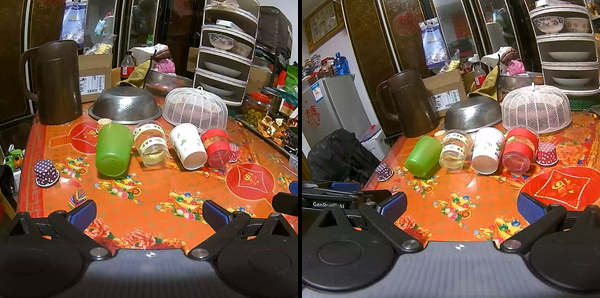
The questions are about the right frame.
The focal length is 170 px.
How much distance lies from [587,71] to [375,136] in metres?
1.337

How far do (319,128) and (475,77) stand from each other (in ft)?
4.354

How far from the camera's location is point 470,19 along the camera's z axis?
3.038 feet

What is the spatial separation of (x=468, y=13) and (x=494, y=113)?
879mm

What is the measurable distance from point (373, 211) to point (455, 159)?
278mm

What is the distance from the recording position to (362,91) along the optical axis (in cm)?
160.8

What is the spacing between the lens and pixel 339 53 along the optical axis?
1.362 metres

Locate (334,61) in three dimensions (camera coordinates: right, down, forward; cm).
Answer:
(-117.5, -86.9, 126.9)

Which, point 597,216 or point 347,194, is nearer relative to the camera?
point 597,216

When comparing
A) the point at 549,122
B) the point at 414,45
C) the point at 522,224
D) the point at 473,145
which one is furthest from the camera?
the point at 414,45

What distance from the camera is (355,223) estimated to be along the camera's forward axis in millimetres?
79

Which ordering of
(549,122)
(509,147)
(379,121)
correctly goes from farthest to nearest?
(379,121) → (549,122) → (509,147)

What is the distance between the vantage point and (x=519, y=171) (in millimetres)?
294

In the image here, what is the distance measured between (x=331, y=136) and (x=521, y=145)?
1.181 meters

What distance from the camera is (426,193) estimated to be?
0.336 meters

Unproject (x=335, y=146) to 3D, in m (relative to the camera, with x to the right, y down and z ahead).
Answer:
(-0.784, -0.020, 0.985)

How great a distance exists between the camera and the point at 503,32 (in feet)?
3.165

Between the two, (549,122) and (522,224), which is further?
(549,122)

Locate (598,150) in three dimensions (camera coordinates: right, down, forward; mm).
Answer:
(308, 1, 265)

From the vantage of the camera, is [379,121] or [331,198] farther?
[379,121]

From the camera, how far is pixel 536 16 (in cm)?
37.8

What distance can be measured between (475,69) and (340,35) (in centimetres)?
171.5

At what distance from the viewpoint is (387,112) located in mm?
628
